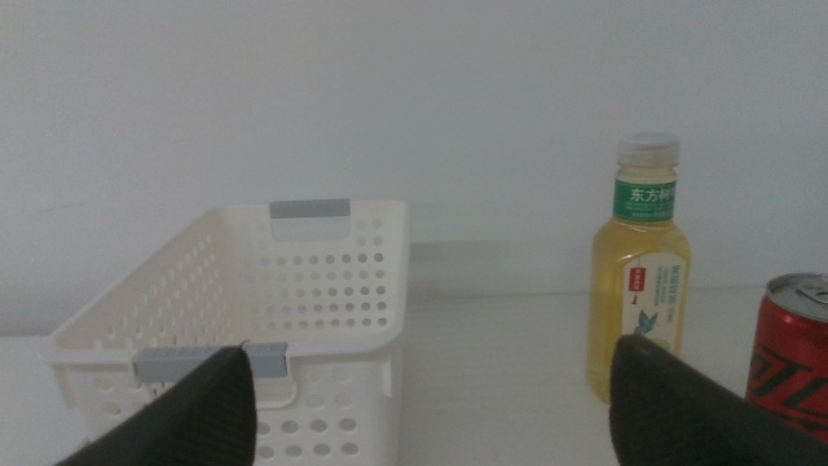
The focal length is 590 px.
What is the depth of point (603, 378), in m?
0.45
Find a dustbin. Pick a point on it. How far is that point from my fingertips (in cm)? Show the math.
Where the fingertips would meet: pixel (434, 385), depth ≈ 11.9 cm
Dustbin: pixel (246, 312), depth ≈ 54.7 cm
Ahead = object depth - fingertip depth = 54.7 - 11.9 = 42.8 cm
Right of the fingertips ≈ -16.1 cm
Down from the fingertips ≈ 4.4 cm
Straight-line distance = √(ahead² + right² + down²) = √(42.8² + (-16.1)² + 4.4²) = 45.9 cm
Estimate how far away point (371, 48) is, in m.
0.56
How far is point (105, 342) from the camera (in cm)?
34.2
